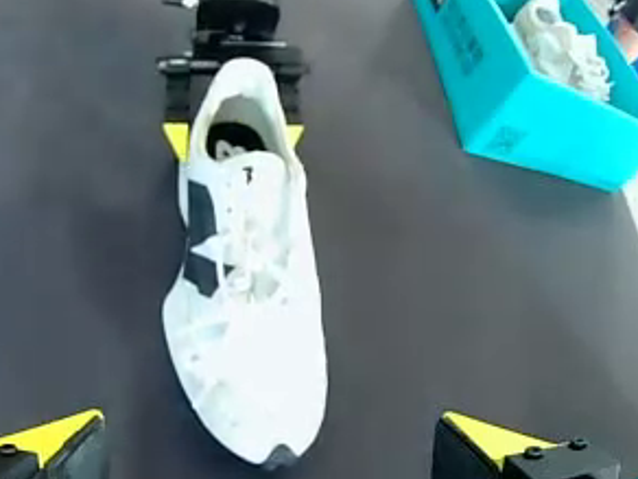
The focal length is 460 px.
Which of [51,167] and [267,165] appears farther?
[51,167]

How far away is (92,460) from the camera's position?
9.1cm

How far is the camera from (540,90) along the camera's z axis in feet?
1.42

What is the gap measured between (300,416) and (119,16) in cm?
49.8

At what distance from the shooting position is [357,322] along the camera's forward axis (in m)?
0.38

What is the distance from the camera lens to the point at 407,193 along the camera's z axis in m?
0.47

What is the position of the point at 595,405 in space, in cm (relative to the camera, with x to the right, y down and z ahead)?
(30.9, 17.7, 41.7)

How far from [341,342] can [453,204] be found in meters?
0.21

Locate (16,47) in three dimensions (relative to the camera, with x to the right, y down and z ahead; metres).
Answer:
(-0.347, -0.231, 0.419)

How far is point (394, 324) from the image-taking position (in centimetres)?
39.2

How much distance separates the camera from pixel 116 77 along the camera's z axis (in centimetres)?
43.5

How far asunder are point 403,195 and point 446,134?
12.8 cm

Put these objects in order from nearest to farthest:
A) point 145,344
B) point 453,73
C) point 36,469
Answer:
1. point 36,469
2. point 145,344
3. point 453,73

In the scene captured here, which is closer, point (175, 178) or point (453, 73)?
point (175, 178)

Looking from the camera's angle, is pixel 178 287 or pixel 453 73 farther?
pixel 453 73

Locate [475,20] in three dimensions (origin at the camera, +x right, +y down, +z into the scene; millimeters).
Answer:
(200, -272, 507)

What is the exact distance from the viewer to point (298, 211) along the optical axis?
1.007 feet

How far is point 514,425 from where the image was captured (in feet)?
1.24

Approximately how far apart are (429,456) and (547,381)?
6.32 inches

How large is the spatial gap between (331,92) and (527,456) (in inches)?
18.87

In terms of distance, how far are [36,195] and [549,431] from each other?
1.740 feet

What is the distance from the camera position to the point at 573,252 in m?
0.51

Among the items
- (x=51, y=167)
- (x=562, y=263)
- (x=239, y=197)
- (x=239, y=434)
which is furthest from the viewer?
(x=562, y=263)
